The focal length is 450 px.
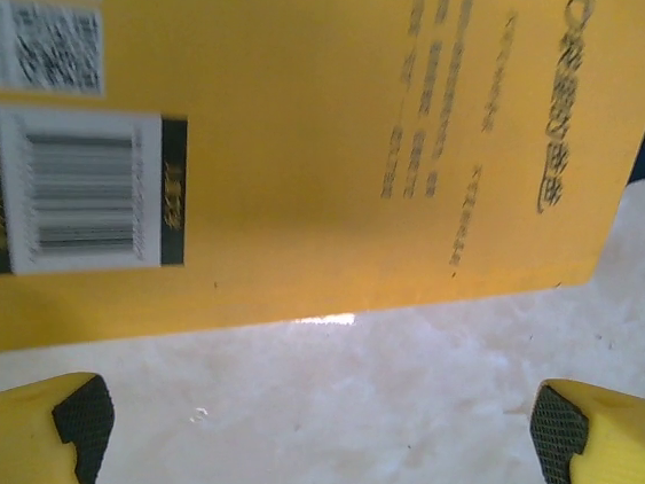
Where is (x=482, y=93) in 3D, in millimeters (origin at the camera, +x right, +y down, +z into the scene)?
(44, -41, 123)

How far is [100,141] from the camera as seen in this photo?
3.49 inches

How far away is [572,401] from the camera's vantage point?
0.082 meters

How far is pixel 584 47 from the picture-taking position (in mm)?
132

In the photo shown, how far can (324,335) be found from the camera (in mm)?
149

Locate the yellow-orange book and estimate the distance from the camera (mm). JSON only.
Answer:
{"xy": [301, 126], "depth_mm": 105}

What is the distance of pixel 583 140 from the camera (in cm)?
14.6

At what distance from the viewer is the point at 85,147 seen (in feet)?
0.288

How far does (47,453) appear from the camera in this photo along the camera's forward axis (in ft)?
0.245

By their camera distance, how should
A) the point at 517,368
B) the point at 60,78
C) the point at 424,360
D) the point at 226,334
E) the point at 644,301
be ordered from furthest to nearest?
the point at 644,301, the point at 517,368, the point at 424,360, the point at 226,334, the point at 60,78

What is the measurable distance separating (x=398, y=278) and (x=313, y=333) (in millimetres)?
34

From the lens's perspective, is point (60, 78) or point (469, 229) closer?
point (60, 78)

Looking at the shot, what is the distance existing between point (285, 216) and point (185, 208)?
25 mm

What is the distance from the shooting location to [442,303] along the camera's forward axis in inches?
6.62

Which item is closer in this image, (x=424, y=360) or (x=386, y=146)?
(x=386, y=146)

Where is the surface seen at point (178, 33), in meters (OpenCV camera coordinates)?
(-0.029, -0.041, 0.087)

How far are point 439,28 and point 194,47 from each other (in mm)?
60

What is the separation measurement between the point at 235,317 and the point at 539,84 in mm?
108
